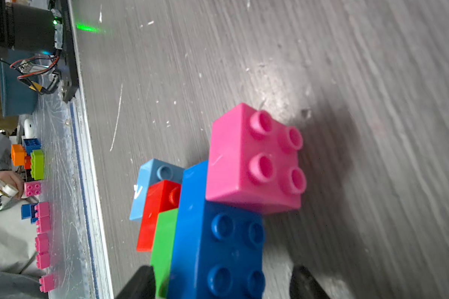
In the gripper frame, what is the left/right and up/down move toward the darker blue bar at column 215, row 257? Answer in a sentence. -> The offset is 0.6 cm to the left and 1.5 cm up.
